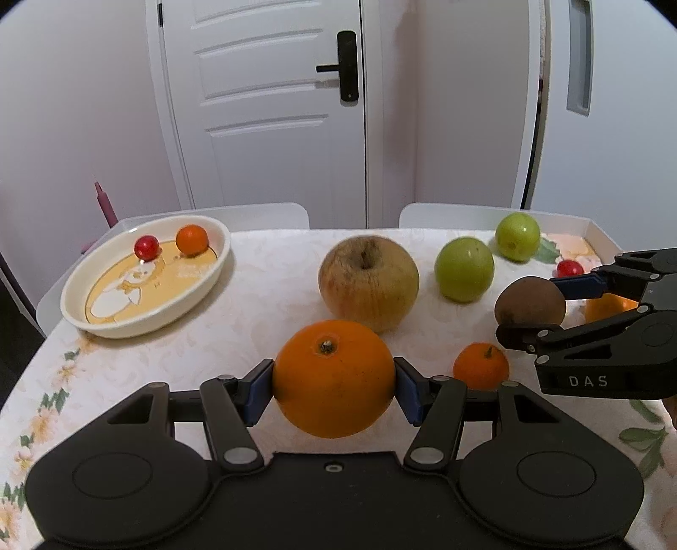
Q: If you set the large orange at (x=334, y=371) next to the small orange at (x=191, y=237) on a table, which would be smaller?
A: The small orange
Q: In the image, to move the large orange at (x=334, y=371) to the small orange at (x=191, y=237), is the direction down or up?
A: Up
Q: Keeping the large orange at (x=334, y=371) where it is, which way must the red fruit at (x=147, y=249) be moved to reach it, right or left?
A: Right
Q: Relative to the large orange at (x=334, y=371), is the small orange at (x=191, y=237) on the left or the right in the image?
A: Left
